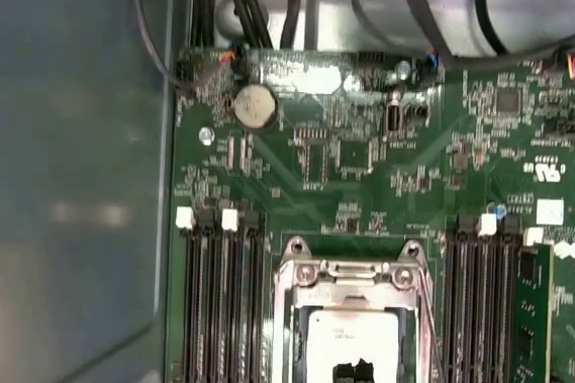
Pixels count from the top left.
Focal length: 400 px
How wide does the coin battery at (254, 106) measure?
around 22 mm
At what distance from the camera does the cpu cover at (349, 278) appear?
around 188 mm
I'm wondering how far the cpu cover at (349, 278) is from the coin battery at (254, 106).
around 93 mm
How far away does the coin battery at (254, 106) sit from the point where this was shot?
around 190 mm
